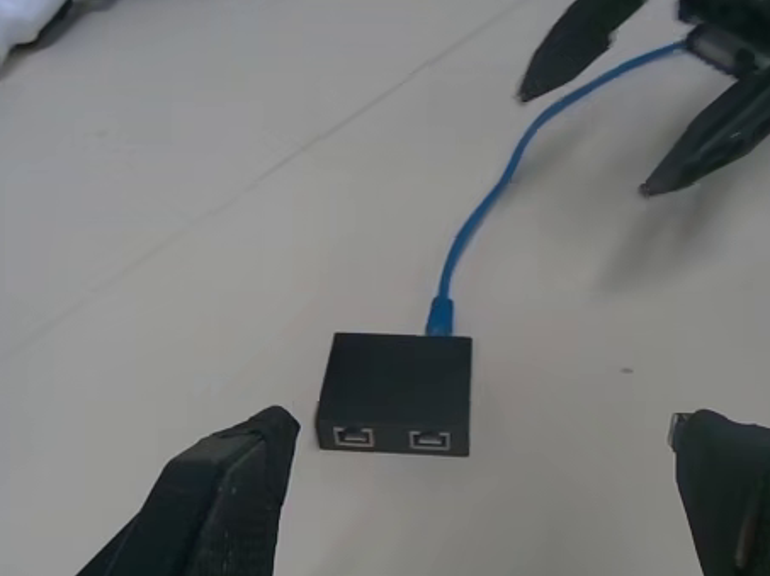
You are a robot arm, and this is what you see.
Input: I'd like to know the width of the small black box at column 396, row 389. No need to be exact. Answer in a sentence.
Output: It's about 5 cm across.
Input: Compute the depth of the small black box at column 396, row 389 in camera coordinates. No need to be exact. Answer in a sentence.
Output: That's 24 cm.
